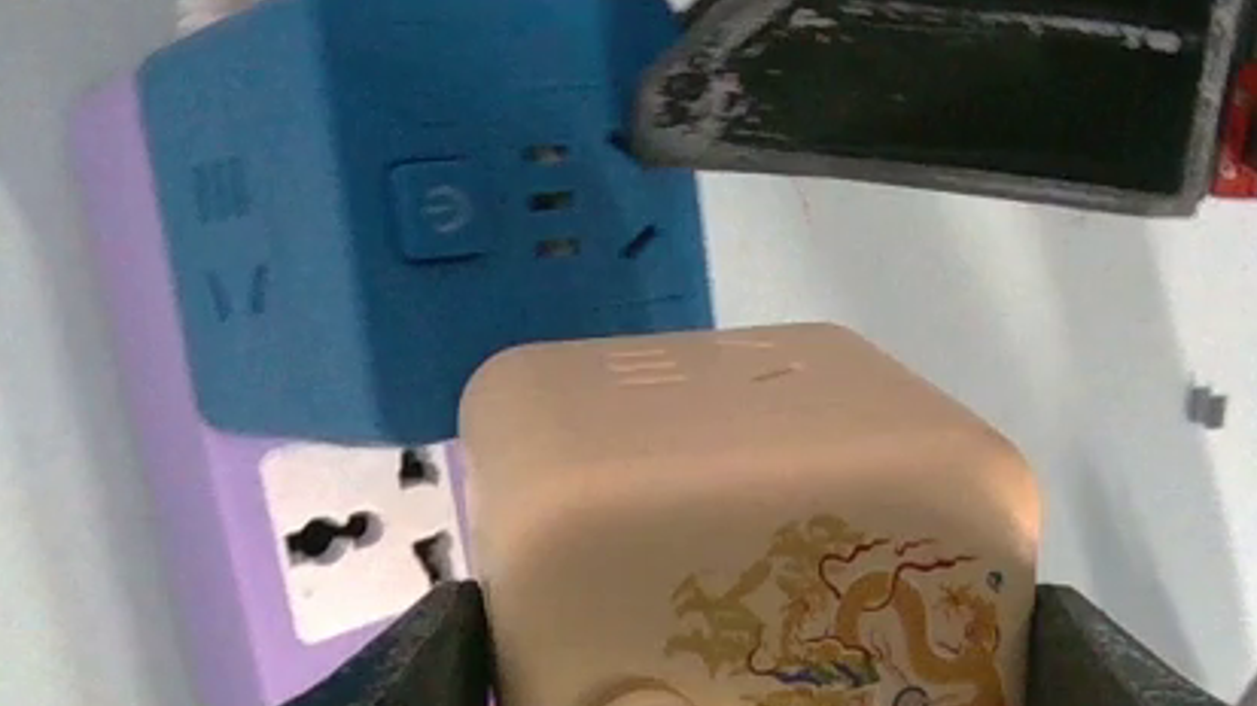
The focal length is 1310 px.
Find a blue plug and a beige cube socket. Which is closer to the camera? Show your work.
Blue plug: pixel (412, 214), depth ≈ 16.4 cm
Beige cube socket: pixel (753, 512), depth ≈ 12.7 cm
Comparison: 12.7 < 16.4
Closer to the camera: beige cube socket
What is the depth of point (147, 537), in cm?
23.1
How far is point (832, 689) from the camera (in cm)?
13.1
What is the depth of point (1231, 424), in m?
0.493
